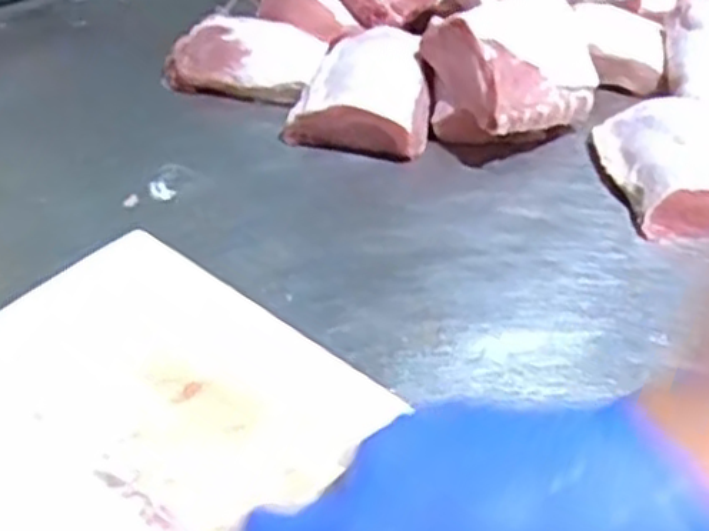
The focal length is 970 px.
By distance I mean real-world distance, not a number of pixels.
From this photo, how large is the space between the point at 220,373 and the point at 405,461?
0.239 m

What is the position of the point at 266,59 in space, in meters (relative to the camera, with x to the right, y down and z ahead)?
(-0.097, -0.227, 1.070)

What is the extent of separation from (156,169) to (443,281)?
334mm

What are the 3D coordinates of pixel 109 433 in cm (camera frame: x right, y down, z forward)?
(-11.9, 8.2, 47.4)

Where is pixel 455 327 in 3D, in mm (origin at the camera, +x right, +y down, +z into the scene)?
(84, 52, 803)

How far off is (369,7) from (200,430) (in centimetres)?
73.6

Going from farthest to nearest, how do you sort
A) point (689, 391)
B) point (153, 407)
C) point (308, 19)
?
point (308, 19) > point (153, 407) > point (689, 391)

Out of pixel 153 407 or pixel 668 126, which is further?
pixel 668 126

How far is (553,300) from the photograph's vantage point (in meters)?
0.833

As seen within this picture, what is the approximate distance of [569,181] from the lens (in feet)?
3.181

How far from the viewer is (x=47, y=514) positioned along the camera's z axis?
0.383 meters

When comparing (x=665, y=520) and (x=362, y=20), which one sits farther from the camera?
(x=362, y=20)

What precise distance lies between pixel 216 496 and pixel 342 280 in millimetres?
411

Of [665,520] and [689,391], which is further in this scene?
[689,391]

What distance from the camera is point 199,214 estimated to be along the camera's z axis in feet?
3.042

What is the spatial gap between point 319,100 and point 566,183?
264mm

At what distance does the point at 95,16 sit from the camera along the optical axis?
1279 millimetres

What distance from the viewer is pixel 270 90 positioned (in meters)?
1.059

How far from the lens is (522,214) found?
0.922m

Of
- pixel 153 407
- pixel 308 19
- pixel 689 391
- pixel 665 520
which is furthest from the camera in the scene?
pixel 308 19

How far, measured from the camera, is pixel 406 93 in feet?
3.314

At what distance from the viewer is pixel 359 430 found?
473 mm

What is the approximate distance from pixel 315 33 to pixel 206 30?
12.2 cm
